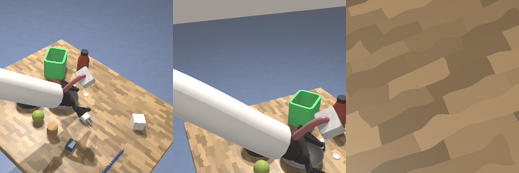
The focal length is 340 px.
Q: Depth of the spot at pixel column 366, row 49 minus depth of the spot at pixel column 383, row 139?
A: about 0.039 m
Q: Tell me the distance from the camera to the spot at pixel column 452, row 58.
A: about 0.248 m
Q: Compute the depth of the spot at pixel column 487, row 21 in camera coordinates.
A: about 0.261 m
